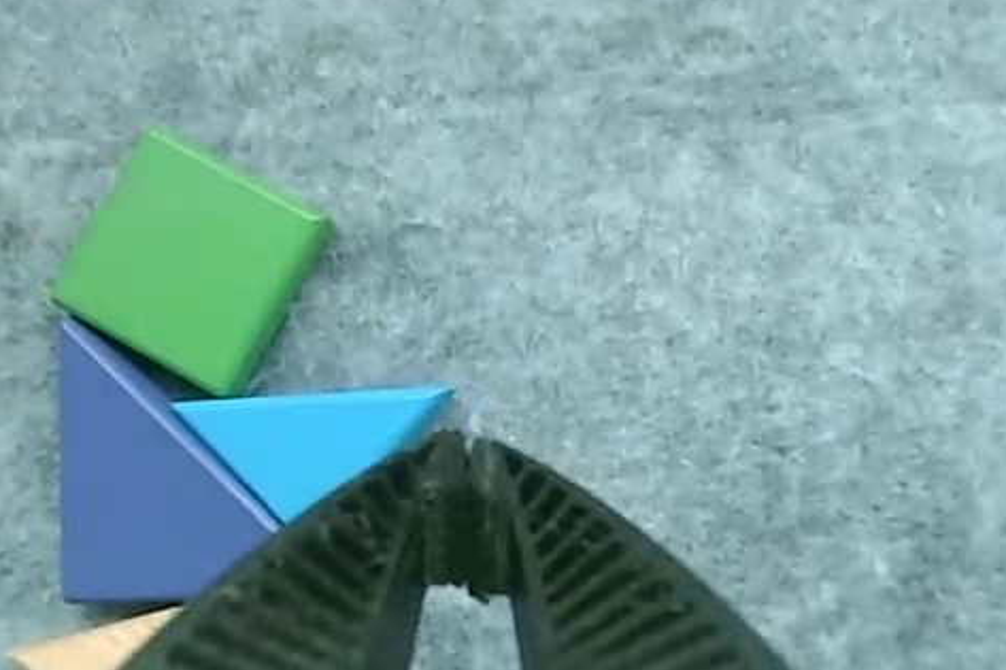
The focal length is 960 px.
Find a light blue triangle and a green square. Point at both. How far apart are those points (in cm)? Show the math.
Light blue triangle: at (305, 437), depth ≈ 15.5 cm
Green square: at (190, 256), depth ≈ 16.1 cm
Difference in the image plane ≈ 3.6 cm
Depth difference = 16.1 - 15.5 = 0.6 cm
Distance = √(difference in the image plane² + depth difference²) = √(3.6² + 0.6²) = 3.6 cm
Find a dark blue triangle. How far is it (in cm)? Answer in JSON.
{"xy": [120, 492], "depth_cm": 15.7}
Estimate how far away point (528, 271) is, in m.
0.167
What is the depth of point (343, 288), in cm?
16.8
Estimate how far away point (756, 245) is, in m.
0.166
